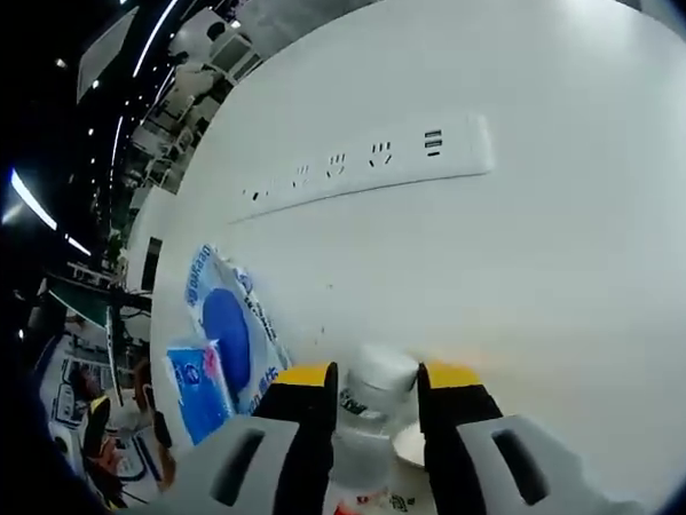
**Question:** From the camera's viewpoint, is the spot at (338,212) closer in than the spot at (444,179)?
A) Yes B) No
**Answer:** B) No

**Question:** Along the viewing direction, how far away is the spot at (238,145)?
A) 14.6 inches B) 26.8 inches
**Answer:** A) 14.6 inches

**Question:** What is the depth value of the spot at (567,315)?
A) 2.0 inches B) 3.3 inches
**Answer:** B) 3.3 inches

